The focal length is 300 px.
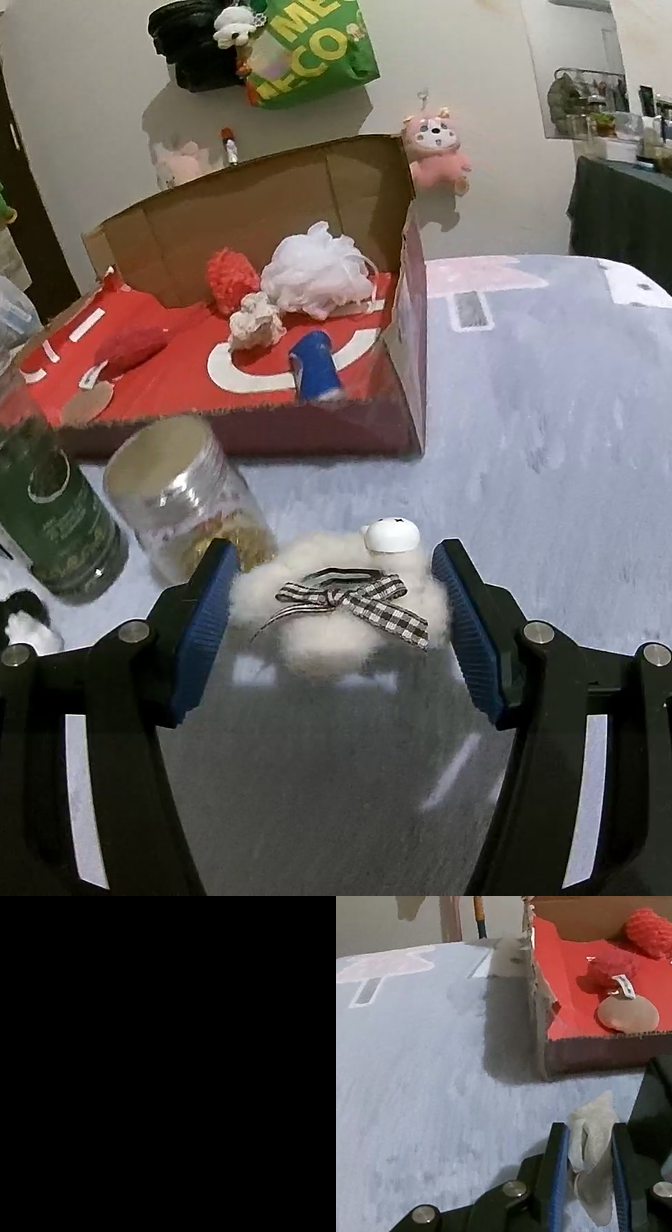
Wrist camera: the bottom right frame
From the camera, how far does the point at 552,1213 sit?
74mm

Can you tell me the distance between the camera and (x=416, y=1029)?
0.848 feet

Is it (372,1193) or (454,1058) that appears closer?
(372,1193)

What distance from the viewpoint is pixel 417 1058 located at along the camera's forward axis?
0.755ft

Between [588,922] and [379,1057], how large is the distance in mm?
311

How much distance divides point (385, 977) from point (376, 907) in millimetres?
1045

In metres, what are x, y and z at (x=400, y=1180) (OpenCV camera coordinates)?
(-0.062, 0.064, 0.158)

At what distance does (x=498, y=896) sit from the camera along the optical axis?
110.9 centimetres

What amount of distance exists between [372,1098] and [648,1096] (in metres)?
0.180

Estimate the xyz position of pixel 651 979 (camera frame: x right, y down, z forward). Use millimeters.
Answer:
(157, -93, 290)

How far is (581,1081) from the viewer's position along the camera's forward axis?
7.77 inches

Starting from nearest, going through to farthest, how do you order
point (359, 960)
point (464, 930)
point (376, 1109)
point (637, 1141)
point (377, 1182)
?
point (637, 1141) < point (377, 1182) < point (376, 1109) < point (359, 960) < point (464, 930)

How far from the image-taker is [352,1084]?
0.216 m

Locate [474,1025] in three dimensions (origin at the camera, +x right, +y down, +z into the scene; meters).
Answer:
(-0.026, -0.032, 0.254)

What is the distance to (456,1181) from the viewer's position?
155 mm

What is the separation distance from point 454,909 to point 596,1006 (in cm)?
107.1

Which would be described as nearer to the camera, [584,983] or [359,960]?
[584,983]

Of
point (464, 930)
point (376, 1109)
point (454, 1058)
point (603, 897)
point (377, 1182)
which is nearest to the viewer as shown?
point (377, 1182)

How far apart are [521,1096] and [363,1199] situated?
121mm

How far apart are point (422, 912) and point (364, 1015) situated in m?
1.064

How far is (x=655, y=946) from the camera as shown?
0.324m

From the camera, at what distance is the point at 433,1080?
21.2 centimetres

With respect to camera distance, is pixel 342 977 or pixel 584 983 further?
pixel 342 977
